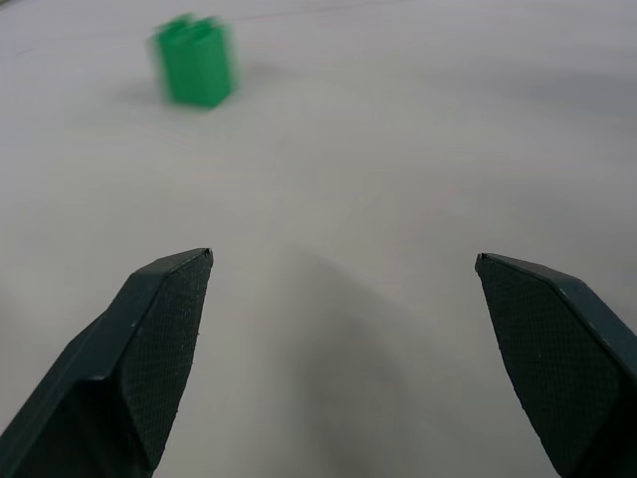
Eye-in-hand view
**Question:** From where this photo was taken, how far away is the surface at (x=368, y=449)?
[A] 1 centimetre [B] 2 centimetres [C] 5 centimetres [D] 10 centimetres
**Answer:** D

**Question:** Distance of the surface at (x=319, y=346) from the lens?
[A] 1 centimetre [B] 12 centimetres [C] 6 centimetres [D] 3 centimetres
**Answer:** B

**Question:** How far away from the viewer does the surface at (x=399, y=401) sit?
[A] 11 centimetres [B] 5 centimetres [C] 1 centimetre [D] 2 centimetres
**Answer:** A

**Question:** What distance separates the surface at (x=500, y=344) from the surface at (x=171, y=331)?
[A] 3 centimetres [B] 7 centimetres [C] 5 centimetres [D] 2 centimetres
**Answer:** B

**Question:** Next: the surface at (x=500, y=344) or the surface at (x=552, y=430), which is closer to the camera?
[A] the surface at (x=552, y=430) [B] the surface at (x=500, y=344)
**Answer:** A

